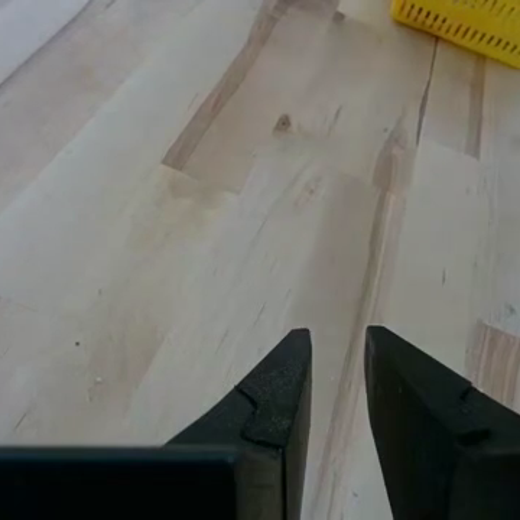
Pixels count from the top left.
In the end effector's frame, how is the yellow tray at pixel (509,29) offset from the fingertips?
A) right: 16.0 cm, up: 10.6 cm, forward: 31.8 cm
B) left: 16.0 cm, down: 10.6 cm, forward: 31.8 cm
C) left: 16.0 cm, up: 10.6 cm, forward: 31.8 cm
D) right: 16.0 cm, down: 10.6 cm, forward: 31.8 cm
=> A) right: 16.0 cm, up: 10.6 cm, forward: 31.8 cm
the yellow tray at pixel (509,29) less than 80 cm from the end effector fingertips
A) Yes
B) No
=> A) Yes
